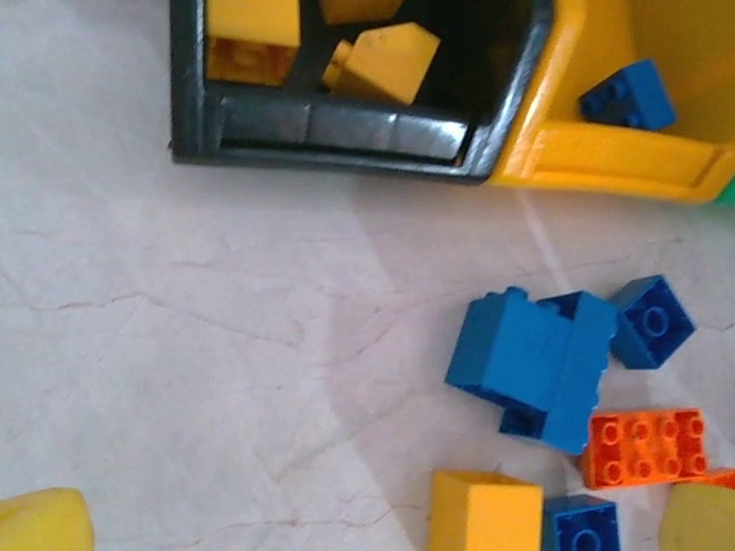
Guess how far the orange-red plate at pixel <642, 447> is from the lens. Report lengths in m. 0.245 m
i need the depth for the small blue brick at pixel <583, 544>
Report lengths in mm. 228 mm
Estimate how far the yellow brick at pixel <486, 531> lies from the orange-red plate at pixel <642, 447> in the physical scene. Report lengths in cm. 9.1 cm
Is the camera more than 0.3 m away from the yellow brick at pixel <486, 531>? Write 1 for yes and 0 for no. 0
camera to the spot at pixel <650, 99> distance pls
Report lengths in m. 0.257 m
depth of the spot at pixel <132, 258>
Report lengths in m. 0.209 m
